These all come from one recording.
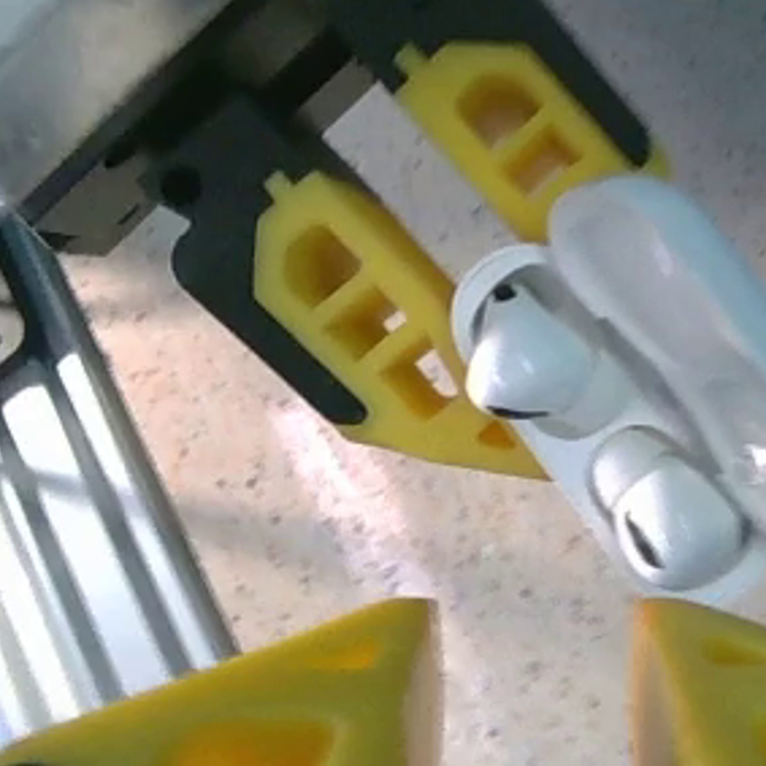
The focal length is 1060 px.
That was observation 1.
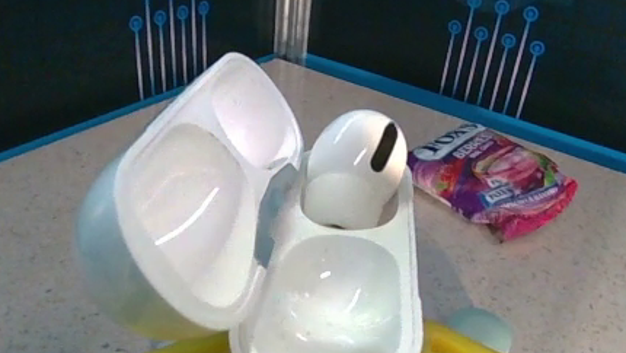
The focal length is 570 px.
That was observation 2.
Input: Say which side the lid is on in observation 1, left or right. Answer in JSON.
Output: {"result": "right"}
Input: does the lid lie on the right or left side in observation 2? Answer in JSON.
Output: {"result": "left"}
